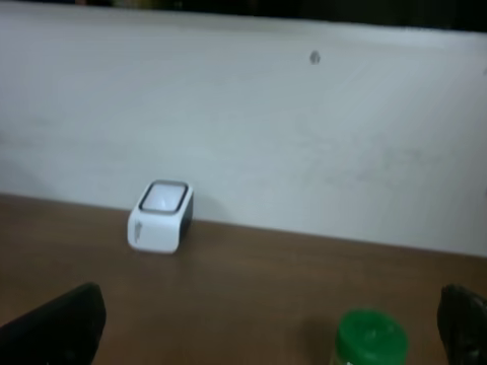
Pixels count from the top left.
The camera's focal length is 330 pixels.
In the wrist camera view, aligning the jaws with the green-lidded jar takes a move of 99 mm right and 191 mm down.
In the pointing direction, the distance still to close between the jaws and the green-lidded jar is 148 mm.
